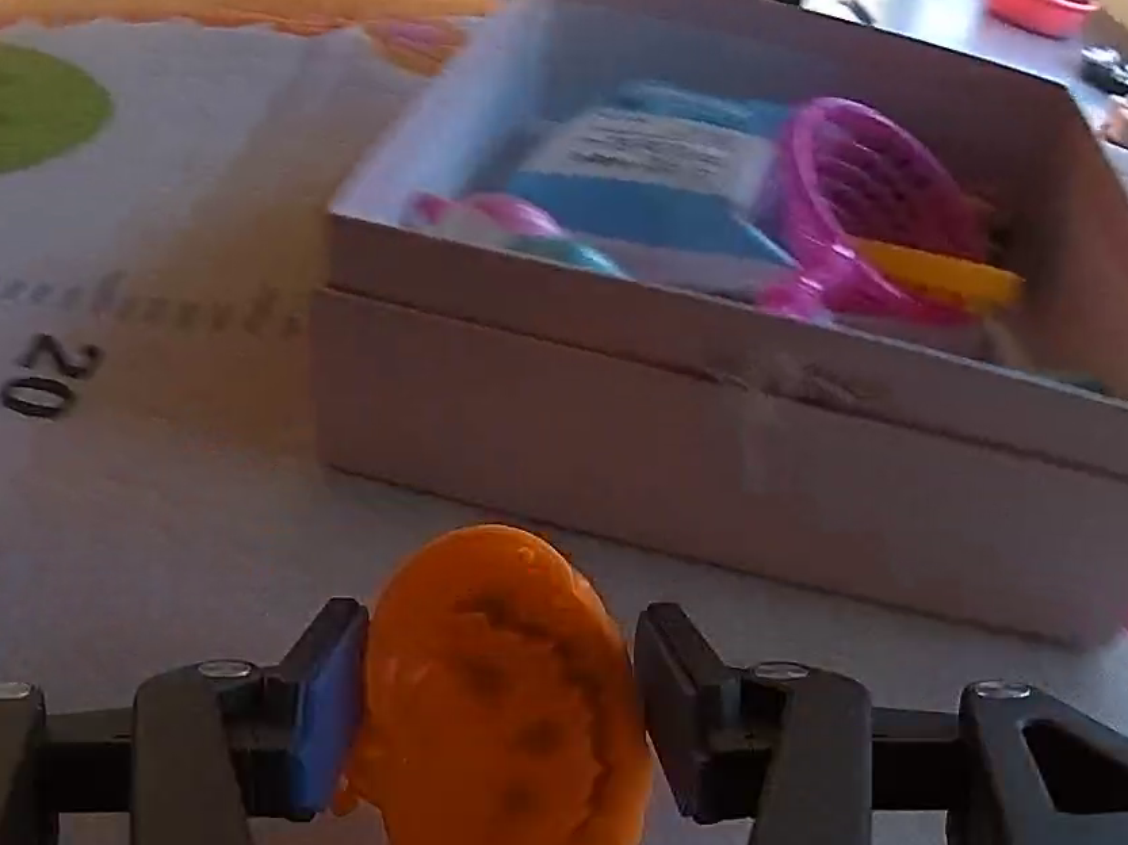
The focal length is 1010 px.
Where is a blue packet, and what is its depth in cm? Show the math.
Location: (661, 175)
Edge pixels: (523, 159), (767, 202)
Apparent span = √((767 - 523)² + (202 - 159)²) = 248 px
Real span ≈ 6.8 cm
Distance from the camera = focal length × real span / apparent span = 1010 × 6.8 / 248 = 27.7 cm
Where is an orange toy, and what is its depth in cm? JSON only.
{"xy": [503, 756], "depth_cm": 11.3}
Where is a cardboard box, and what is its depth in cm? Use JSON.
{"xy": [857, 462], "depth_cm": 19.1}
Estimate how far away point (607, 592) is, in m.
0.214
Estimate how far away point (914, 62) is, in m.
0.317
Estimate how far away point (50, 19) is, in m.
0.429
